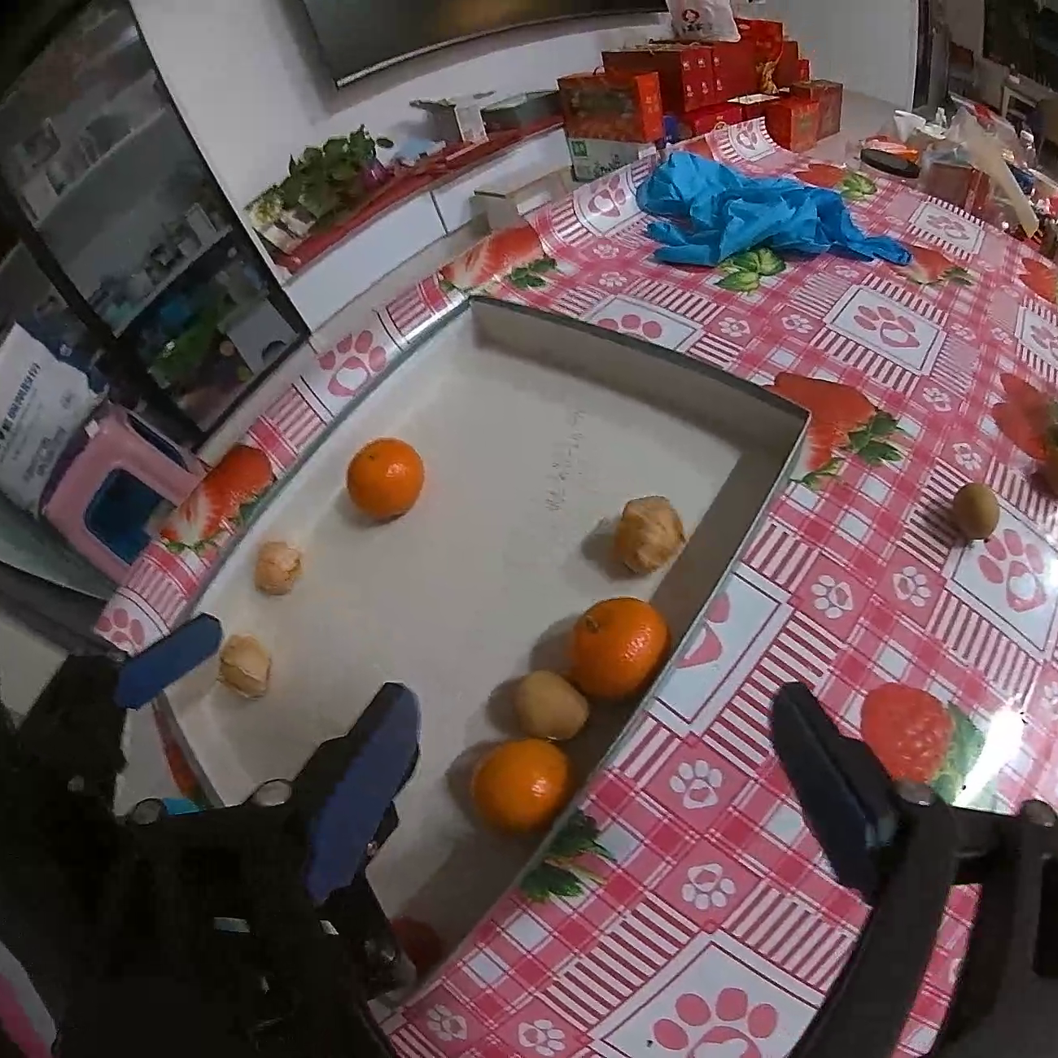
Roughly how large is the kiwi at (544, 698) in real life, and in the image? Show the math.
Physical span ≈ 2.7 cm
Edges: (531, 672), (565, 741)
Span in the image = √((565 - 531)² + (741 - 672)²) = 77 px
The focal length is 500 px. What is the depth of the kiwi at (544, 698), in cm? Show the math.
Depth = focal length · physical span / span in the image = 500 · 2.7 / 77 = 17.5 cm
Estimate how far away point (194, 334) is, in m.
0.950
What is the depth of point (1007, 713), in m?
0.153
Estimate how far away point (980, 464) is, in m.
0.208
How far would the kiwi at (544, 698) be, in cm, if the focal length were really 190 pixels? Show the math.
Depth = focal length · physical span / span in the image = 190 · 2.7 / 77 = 6.7 cm
